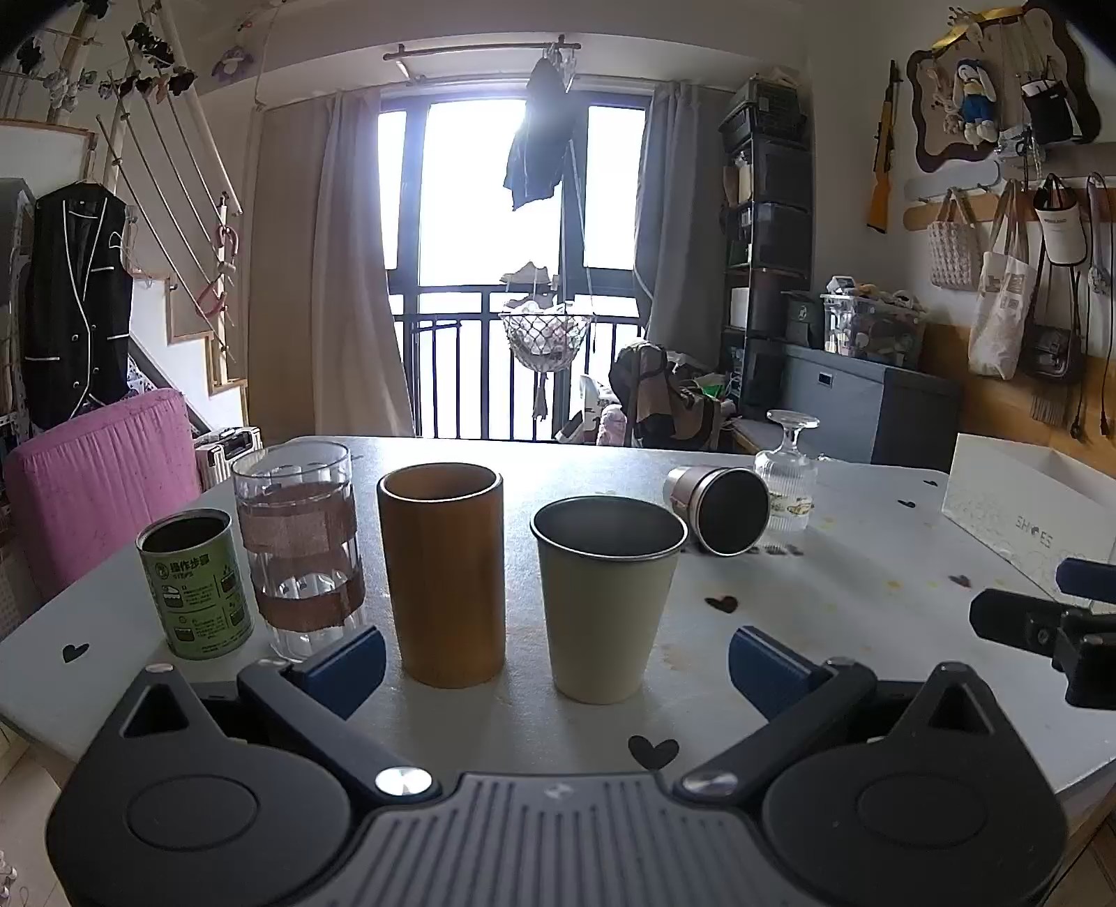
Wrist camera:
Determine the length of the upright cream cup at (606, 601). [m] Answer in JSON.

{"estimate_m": 0.122}

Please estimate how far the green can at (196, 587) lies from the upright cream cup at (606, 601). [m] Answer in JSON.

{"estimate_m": 0.256}

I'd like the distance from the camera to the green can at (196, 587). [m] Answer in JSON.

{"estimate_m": 0.273}

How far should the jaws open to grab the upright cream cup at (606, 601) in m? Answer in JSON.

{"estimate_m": 0.067}

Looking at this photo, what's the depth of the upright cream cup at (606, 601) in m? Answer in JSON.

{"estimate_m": 0.250}

